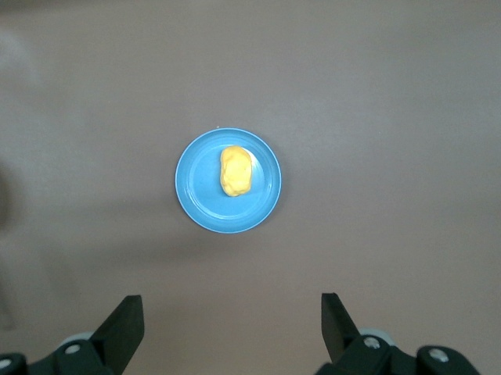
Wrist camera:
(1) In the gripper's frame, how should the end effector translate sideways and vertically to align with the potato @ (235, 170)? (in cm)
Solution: 1.6 centimetres left; 4.8 centimetres up
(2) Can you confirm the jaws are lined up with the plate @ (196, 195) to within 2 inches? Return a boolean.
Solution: False
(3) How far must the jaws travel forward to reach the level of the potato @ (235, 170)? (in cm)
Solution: About 38.8 centimetres
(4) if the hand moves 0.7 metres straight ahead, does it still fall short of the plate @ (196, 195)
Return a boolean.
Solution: False
